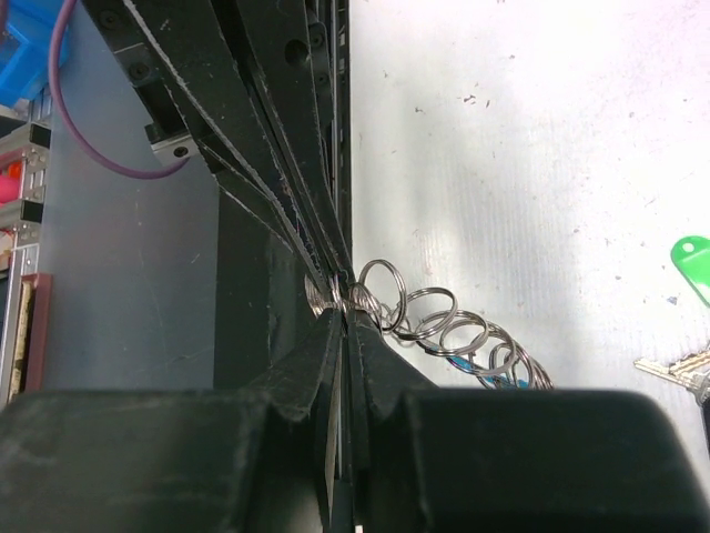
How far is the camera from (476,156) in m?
0.334

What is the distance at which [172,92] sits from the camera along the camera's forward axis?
14.5 cm

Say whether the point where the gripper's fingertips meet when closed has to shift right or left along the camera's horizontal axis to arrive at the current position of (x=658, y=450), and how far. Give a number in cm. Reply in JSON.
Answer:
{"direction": "right", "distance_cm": 2.5}

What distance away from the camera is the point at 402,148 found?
0.368 m

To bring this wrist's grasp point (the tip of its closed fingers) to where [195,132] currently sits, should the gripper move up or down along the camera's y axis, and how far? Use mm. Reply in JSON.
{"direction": "up", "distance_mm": 69}

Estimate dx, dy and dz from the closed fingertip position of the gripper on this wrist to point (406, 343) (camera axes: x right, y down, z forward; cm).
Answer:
(4.5, 4.3, 19.3)

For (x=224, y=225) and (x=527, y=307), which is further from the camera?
(x=224, y=225)

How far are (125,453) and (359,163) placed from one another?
1.219 ft

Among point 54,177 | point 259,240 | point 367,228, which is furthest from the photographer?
point 54,177

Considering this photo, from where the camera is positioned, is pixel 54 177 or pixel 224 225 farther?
pixel 54 177

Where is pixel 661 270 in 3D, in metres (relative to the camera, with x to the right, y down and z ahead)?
(0.190, 0.003, 0.266)

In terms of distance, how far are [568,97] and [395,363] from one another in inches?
11.54

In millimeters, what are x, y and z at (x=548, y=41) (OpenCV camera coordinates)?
(145, -165, 320)

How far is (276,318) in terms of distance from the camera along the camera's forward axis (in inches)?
15.92

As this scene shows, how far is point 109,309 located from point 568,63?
543mm

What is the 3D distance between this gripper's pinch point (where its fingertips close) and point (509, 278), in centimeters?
19.7

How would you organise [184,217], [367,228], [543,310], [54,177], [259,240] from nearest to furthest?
[543,310] → [367,228] → [259,240] → [184,217] → [54,177]

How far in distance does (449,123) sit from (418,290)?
0.136 meters

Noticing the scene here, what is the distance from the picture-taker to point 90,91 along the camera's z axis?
2.062ft

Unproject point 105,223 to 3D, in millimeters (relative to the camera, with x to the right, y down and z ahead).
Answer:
(-320, -53, 562)

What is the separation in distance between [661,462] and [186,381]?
47.5cm

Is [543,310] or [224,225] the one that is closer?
[543,310]

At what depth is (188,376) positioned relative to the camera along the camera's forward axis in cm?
45.0

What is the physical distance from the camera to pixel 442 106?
35.5 centimetres

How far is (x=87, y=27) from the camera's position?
0.659 m

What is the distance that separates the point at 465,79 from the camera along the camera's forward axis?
0.348 meters

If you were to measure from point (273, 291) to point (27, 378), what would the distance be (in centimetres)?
39.4
